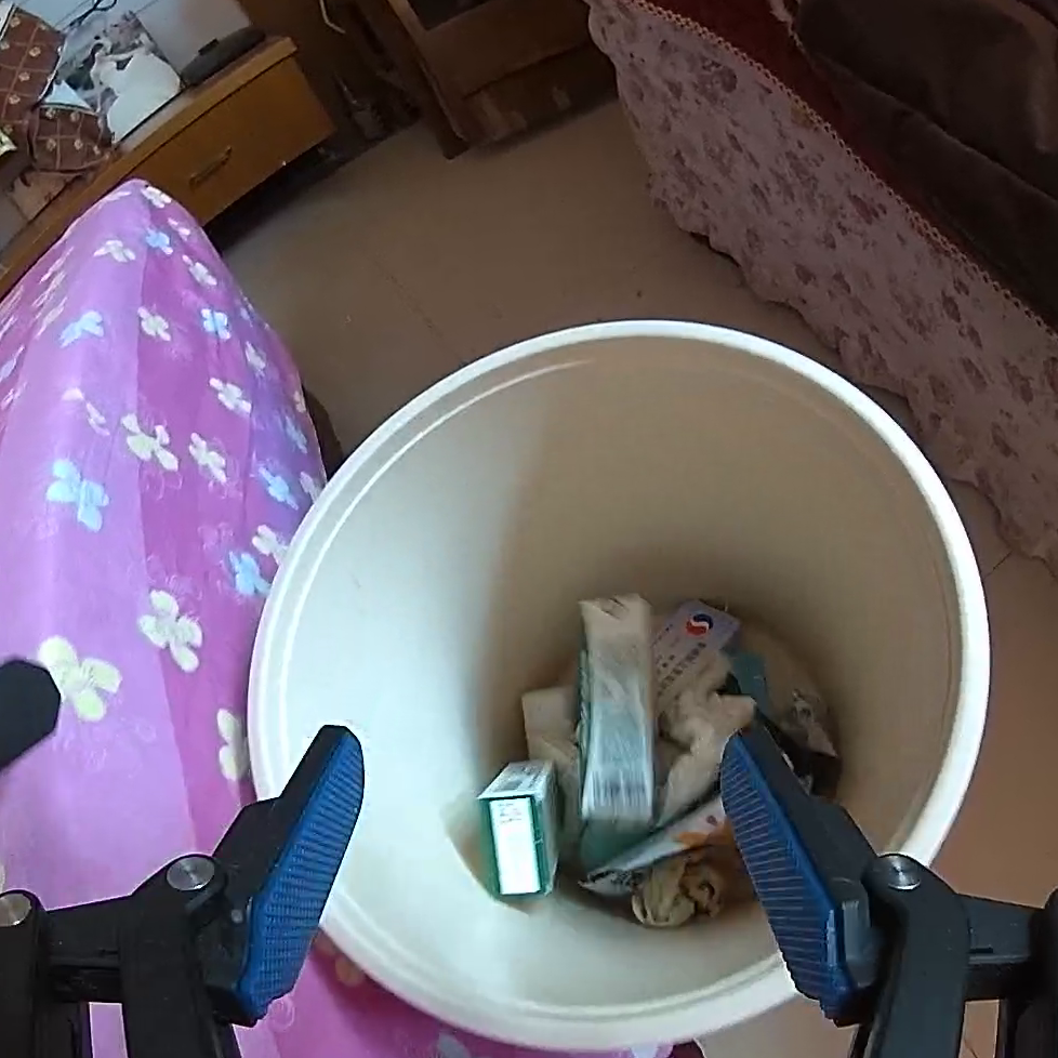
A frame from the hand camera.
Question: In camera-relative terms, what left/right, up/down and forward/back movement carries the small green box seen at <521, 825> to the position of the long box seen at <613, 723>?
Answer: right by 4.8 centimeters, up by 4.5 centimeters, forward by 3.4 centimeters

Question: From the bucket seen at <619, 474>, in which camera directions and by how much does the long box seen at <613, 723> lie? Left/right, up/down, forward/back please.
Answer: left by 0.1 centimeters, down by 12.9 centimeters, forward by 1.5 centimeters

Question: Suppose the fingers open to 9.5 centimeters. Is the long box seen at <613, 723> narrow enough to slip between them? Yes or no?
Answer: yes

